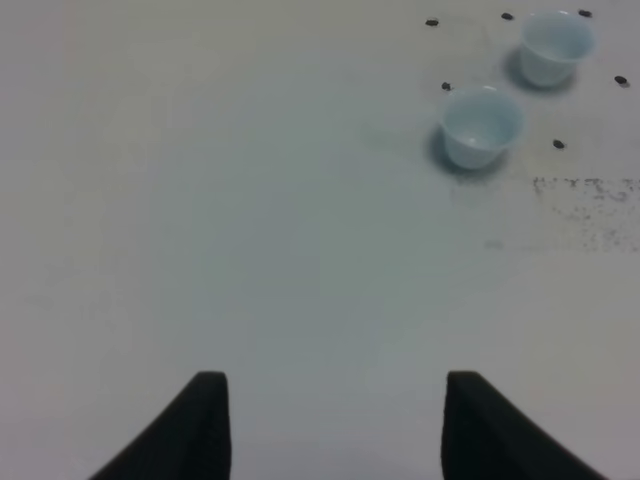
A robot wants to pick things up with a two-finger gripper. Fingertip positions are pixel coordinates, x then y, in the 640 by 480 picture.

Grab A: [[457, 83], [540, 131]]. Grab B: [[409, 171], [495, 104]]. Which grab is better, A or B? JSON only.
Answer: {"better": "B", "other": "misses"}

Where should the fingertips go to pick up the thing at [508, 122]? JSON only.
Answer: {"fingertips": [[415, 133], [529, 165]]}

